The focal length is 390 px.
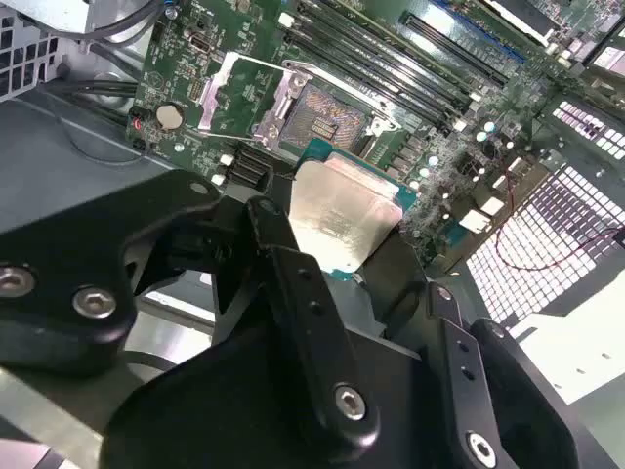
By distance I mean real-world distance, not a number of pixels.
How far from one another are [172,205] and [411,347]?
71 mm

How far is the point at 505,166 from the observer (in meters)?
0.320

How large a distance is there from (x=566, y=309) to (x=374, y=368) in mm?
208

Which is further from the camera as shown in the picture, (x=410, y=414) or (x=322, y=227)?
(x=322, y=227)

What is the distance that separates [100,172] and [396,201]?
0.783 feet

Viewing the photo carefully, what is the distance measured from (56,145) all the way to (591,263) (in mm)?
373

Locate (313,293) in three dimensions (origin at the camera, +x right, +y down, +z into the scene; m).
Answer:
(0.001, 0.013, 0.080)

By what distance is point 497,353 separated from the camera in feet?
0.339

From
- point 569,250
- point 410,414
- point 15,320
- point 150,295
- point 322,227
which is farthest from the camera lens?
point 569,250

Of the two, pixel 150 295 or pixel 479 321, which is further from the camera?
pixel 150 295

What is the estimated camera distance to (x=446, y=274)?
13.99 inches

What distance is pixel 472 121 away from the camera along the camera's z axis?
1.009ft

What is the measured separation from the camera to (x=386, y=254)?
14.6 centimetres

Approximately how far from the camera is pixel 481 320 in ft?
0.371

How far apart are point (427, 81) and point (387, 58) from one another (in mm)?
36

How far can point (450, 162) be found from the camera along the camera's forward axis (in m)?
0.330

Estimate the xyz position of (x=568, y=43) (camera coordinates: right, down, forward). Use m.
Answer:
(0.185, -0.135, 0.274)

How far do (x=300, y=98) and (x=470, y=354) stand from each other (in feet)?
0.813

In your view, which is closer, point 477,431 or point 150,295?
point 477,431

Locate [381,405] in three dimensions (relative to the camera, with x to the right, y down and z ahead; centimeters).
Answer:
(1.3, 3.3, 7.3)

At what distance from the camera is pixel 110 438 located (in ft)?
0.168

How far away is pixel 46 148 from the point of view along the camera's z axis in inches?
10.83

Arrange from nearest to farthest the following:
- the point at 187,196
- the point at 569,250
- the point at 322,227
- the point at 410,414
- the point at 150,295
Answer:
the point at 410,414 < the point at 187,196 < the point at 322,227 < the point at 150,295 < the point at 569,250
